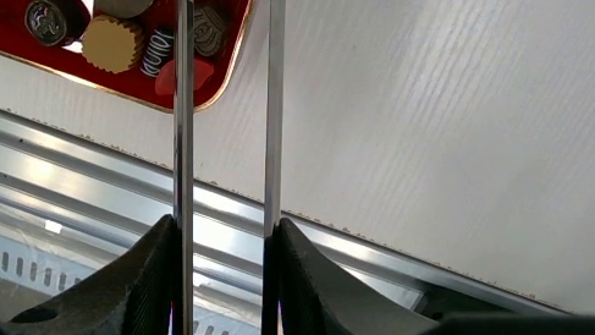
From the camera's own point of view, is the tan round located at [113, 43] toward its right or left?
left
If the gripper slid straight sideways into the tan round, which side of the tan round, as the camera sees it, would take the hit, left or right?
right
